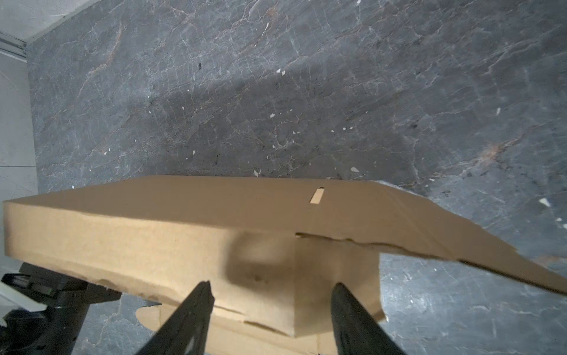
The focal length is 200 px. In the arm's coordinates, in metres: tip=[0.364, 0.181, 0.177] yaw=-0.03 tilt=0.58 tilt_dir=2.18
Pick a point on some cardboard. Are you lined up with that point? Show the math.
Cardboard: at (264, 265)
Where the gripper would land: (270, 290)
Error right in the image ≈ -0.002 m
Error up in the image ≈ 0.011 m
Image right, in the arm's axes = (cos(yaw), sin(yaw)) = (cos(-0.03), sin(-0.03)) = (1.000, -0.030)
Image up, in the arm's axes = (-sin(yaw), cos(yaw)) = (0.030, 1.000)
Move = error right × image right + error up × image up = -0.002 × (1.000, -0.030) + 0.011 × (0.030, 1.000) = (-0.002, 0.011) m
New position = tip + move = (0.364, 0.181) + (-0.002, 0.011) = (0.362, 0.192) m
Distance to move = √((-0.002)² + 0.011²) = 0.011 m
Lined up (within 0.02 m)? 0.011 < 0.02, so yes
